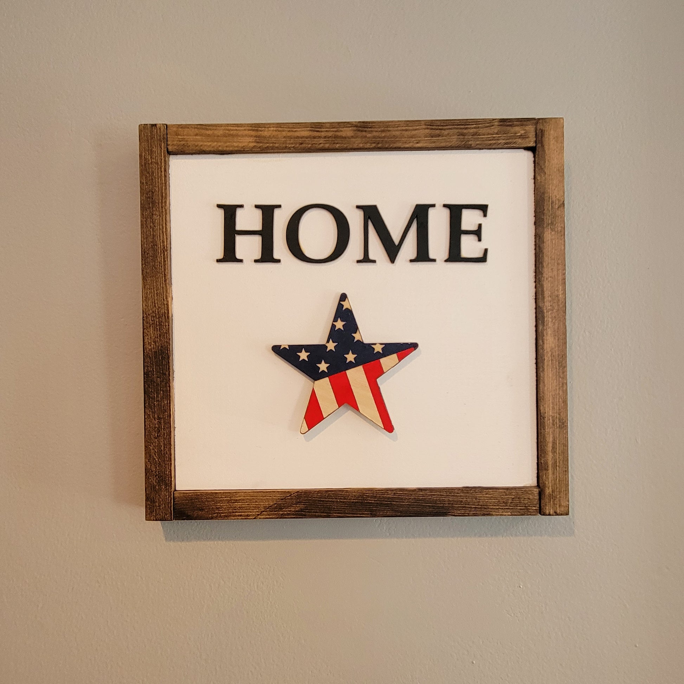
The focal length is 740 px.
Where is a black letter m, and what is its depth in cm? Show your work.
Position in the image: (388, 238)
Edges: (363, 230), (427, 236)
Size in the image = sqrt((427 - 363)**2 + (236 - 230)**2) = 64 px
Physical size ~ 4.5 cm
Depth = focal length * physical size / size in the image = 740 * 4.5 / 64 = 52.0 cm
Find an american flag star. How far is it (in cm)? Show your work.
Position in the image: (344, 369)
Edges: (273, 344), (392, 425)
Size in the image = sqrt((392 - 273)**2 + (425 - 344)**2) = 144 px
Physical size ~ 10.0 cm
Depth = focal length * physical size / size in the image = 740 * 10.0 / 144 = 51.4 cm
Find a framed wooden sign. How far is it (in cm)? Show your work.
Position in the image: (355, 320)
Edges: (143, 320), (563, 316)
Size in the image = sqrt((563 - 143)**2 + (320 - 316)**2) = 420 px
Physical size ~ 29.4 cm
Depth = focal length * physical size / size in the image = 740 * 29.4 / 420 = 51.8 cm
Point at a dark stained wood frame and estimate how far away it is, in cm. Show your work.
Position in the image: (355, 142)
Edges: (143, 323), (563, 310)
Size in the image = sqrt((563 - 143)**2 + (323 - 310)**2) = 420 px
Physical size ~ 29.2 cm
Depth = focal length * physical size / size in the image = 740 * 29.2 / 420 = 51.4 cm
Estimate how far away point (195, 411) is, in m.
0.52
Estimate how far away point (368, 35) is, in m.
0.53
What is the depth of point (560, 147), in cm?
51.2
